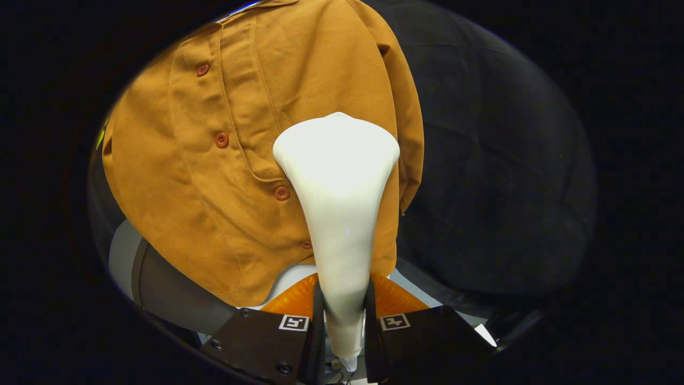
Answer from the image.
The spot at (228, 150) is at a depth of 125 millimetres.
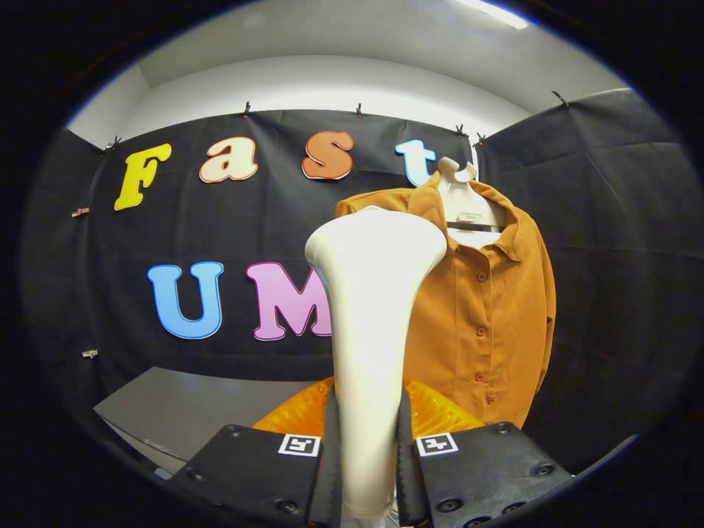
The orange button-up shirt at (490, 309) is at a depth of 337 millimetres.
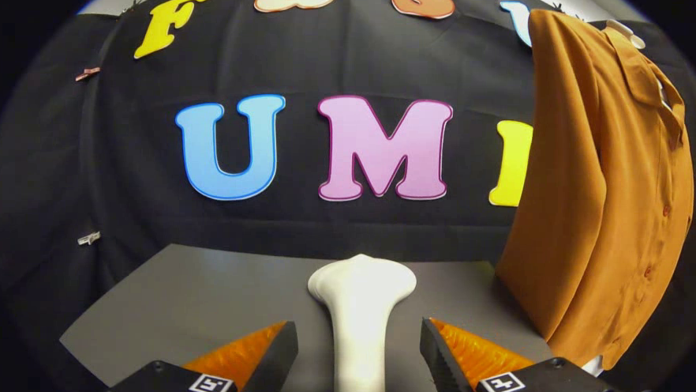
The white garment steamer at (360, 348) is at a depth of 154 millimetres.
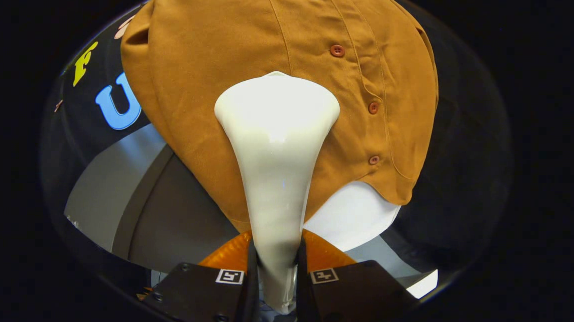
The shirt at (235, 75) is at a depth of 129 millimetres.
